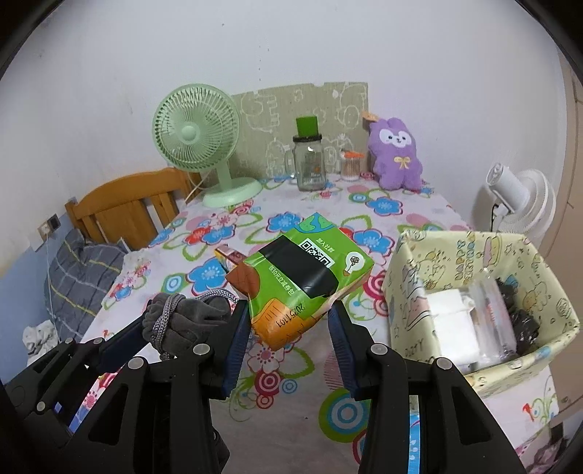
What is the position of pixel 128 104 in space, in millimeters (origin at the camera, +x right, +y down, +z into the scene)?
(-583, -526, 520)

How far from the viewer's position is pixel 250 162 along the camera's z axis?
659 millimetres

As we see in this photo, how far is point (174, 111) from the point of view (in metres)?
0.369

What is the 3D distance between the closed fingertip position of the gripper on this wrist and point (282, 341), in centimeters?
2.8

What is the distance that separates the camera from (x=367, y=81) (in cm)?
46.9

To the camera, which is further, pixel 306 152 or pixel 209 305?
pixel 306 152

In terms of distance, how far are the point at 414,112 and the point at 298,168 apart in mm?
407

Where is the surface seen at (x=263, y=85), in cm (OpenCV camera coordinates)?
(-7.4, -46.6, 51.0)

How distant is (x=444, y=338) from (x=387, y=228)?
0.810 ft

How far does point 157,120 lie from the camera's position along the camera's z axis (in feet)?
1.267

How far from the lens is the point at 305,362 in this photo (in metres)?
0.210

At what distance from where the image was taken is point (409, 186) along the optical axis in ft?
1.616

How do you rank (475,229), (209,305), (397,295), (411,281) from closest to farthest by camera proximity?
(209,305)
(411,281)
(397,295)
(475,229)

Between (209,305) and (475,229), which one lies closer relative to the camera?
(209,305)

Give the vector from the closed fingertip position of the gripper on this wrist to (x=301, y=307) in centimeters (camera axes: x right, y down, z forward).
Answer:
(0.5, -0.9, -2.4)

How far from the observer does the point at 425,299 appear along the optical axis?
0.434 feet

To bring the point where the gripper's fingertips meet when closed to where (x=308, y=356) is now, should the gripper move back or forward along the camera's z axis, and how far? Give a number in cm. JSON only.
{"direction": "forward", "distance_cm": 8.7}

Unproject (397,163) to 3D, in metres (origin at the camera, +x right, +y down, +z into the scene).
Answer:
(0.265, -0.212, 0.477)

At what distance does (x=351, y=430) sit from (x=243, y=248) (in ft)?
1.056

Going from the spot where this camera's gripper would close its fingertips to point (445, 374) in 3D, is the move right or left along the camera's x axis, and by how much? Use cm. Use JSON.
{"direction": "right", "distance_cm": 5.3}

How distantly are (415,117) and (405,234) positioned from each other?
1.828 ft

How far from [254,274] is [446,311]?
0.197 meters

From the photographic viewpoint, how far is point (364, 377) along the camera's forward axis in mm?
66

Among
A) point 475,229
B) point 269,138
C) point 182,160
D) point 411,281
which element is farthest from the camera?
point 475,229

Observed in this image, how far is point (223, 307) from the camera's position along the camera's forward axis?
127mm

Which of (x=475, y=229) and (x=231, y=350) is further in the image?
(x=475, y=229)

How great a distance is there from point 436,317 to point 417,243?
0.078m
